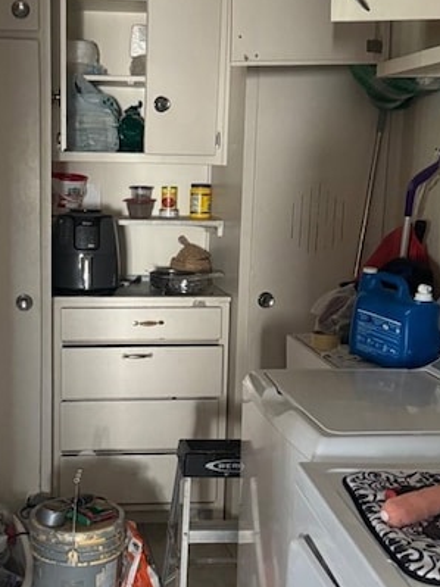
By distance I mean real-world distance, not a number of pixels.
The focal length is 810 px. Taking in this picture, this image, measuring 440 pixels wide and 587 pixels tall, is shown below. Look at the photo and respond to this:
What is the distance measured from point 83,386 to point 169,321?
39cm

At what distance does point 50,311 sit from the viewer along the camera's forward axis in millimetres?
2787

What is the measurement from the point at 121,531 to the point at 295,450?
100cm

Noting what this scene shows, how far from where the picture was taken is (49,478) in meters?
2.85

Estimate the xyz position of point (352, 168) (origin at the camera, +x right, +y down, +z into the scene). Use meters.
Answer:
(0.43, -0.42, 2.78)

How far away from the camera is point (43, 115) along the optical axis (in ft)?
8.77

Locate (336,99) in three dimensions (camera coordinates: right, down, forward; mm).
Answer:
(375, -637, 2736)

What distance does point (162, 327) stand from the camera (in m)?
2.90

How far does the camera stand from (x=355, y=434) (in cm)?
146

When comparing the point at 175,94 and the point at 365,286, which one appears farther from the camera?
the point at 175,94

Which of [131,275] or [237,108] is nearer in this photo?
[237,108]

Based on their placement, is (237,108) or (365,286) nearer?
(365,286)

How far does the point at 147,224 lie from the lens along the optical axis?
3.17 m

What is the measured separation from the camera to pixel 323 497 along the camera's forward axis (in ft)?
4.16

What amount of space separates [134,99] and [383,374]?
1.77 metres

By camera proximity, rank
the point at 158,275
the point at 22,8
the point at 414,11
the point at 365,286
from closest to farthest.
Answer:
the point at 414,11 → the point at 365,286 → the point at 22,8 → the point at 158,275

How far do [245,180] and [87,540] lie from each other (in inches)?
49.7

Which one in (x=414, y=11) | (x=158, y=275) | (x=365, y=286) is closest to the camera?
(x=414, y=11)

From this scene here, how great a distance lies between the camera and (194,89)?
9.56 feet

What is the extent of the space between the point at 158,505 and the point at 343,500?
1.83 meters

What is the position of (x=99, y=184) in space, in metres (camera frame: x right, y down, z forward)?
(-0.49, -0.44, 3.23)

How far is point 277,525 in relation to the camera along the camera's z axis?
1590mm

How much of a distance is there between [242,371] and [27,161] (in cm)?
103
